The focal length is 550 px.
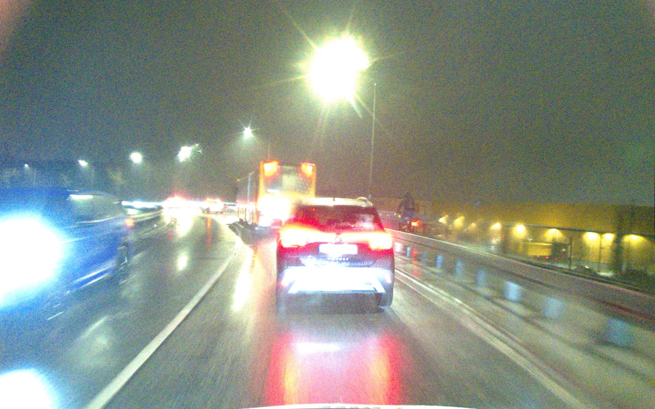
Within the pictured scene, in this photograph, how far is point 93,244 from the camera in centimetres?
797

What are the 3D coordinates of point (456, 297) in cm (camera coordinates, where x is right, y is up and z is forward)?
(189, -141, 840)

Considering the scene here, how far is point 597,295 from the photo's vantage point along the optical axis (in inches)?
223

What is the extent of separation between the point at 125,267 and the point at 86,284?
1885mm

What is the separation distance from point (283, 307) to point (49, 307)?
2.86 metres

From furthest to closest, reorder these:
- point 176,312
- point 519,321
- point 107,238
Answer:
1. point 107,238
2. point 176,312
3. point 519,321

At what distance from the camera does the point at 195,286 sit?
9.44m

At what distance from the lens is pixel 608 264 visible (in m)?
10.7

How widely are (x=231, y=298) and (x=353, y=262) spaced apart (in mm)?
2359

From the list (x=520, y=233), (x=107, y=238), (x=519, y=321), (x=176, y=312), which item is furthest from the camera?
(x=520, y=233)

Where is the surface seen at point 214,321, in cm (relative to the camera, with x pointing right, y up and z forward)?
(-148, -144, 693)

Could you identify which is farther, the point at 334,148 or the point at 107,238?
the point at 107,238

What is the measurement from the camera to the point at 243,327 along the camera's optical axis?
6.69m

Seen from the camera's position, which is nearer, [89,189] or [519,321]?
[519,321]

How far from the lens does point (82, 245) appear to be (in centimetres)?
746

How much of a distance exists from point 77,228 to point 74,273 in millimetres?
624

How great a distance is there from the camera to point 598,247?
10989mm

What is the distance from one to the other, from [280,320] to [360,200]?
1.79 m

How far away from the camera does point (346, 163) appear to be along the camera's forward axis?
7100 mm

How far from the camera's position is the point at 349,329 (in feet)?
22.4

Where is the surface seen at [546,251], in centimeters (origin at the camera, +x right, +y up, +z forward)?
(507, -113, 1311)

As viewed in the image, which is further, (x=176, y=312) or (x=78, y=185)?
(x=78, y=185)

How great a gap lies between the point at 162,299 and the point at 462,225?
12117mm
